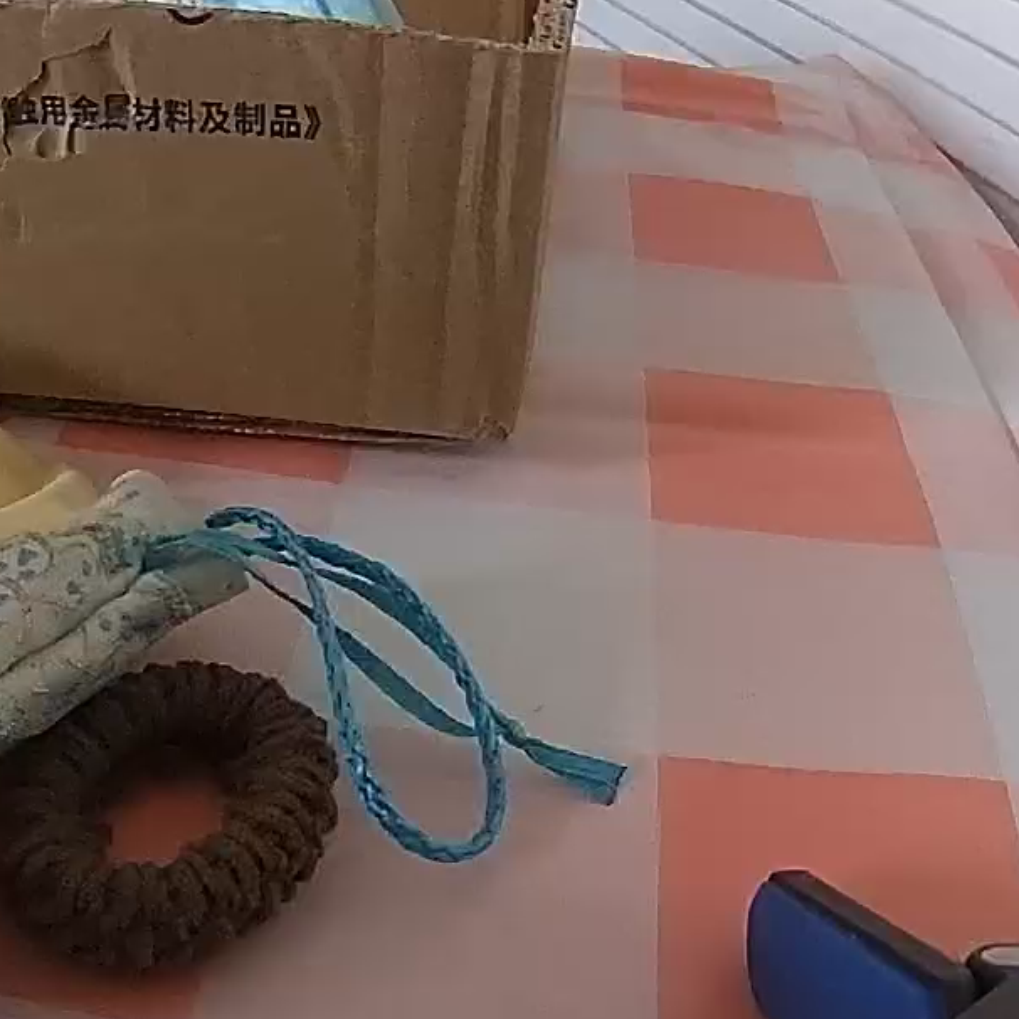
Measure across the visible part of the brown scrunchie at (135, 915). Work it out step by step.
True size: about 4.6 cm
Edge pixels: (11, 911), (321, 720)
Size in the image = sqrt((321 - 11)^2 + (911 - 720)^2) = 364 px
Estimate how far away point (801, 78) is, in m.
0.440
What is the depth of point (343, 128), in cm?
18.4
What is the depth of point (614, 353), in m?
0.261
